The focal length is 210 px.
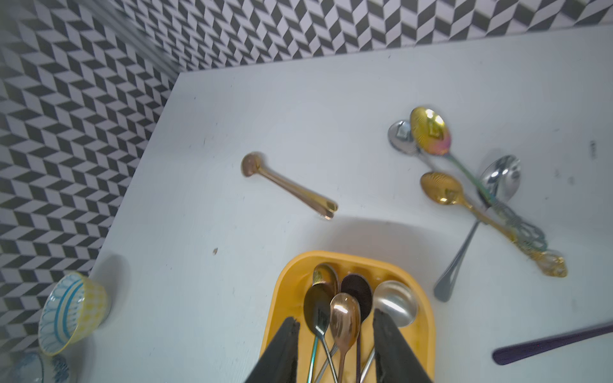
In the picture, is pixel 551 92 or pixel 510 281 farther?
pixel 551 92

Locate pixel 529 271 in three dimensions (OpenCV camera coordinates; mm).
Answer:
(220, 71, 222)

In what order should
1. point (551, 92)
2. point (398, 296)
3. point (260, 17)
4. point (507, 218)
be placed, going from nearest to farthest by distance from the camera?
1. point (398, 296)
2. point (507, 218)
3. point (551, 92)
4. point (260, 17)

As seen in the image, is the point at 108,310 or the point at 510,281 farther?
the point at 108,310

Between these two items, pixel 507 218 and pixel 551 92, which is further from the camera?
pixel 551 92

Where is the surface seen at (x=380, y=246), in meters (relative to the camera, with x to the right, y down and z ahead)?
(0.082, 0.057, 0.274)

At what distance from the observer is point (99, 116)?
0.50 meters

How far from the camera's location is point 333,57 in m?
0.40

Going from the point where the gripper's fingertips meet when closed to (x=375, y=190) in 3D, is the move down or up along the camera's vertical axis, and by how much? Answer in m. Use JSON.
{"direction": "up", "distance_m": 0.061}

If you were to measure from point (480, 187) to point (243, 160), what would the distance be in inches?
13.83

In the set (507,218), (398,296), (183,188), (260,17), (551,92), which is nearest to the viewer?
(398,296)

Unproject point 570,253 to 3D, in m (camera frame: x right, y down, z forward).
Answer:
(0.256, 0.052, 0.215)

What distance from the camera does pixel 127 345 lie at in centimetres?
36.5

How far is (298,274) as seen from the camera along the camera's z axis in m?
0.26

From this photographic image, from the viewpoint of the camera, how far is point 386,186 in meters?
0.29

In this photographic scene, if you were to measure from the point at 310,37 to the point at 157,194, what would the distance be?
0.42 meters

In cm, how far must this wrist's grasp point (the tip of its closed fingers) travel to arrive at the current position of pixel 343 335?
15.7

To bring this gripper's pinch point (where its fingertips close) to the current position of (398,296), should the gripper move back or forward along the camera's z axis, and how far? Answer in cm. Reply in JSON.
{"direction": "forward", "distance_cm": 12.4}

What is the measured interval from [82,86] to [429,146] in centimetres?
70.9

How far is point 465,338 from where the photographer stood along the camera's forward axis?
22.3cm

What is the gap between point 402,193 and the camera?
0.936ft

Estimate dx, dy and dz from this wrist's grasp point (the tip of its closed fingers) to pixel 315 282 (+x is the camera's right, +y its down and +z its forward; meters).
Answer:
(-0.007, 0.042, 0.158)

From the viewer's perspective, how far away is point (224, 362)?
0.988 ft

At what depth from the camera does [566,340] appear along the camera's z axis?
0.653 ft

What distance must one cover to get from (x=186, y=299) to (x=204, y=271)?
51 mm

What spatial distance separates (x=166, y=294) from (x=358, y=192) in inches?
14.26

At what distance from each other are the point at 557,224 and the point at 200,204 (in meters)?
0.50
